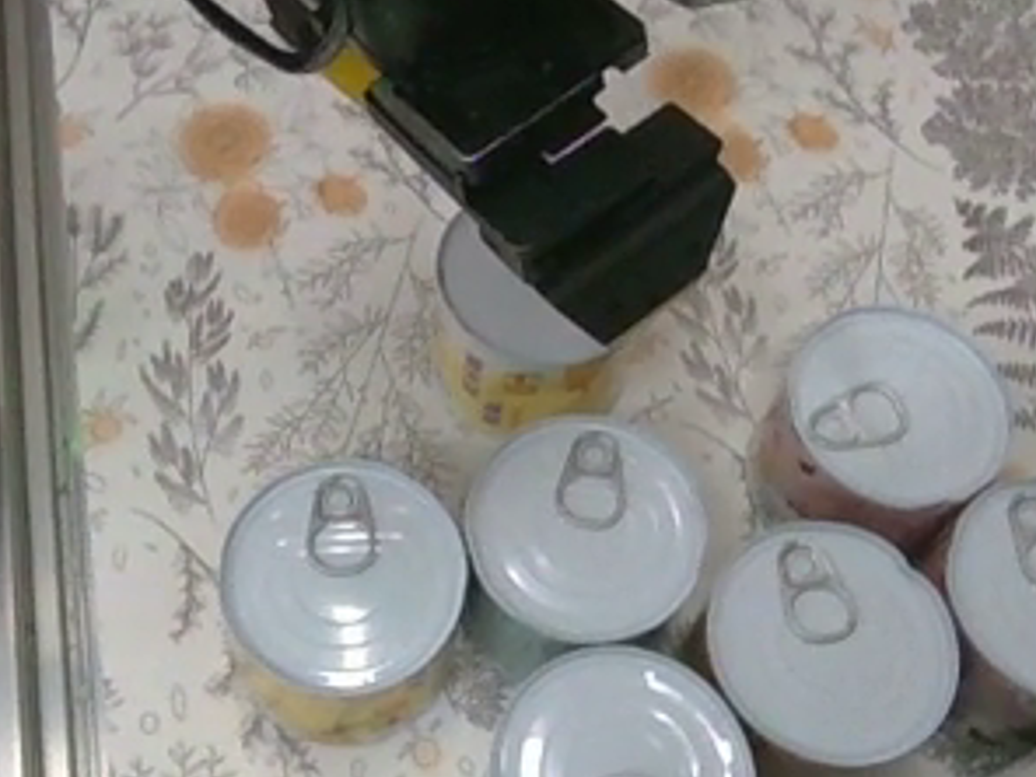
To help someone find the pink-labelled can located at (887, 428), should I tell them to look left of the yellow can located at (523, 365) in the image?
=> no
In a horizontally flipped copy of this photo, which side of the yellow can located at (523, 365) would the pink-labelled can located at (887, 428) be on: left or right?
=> left
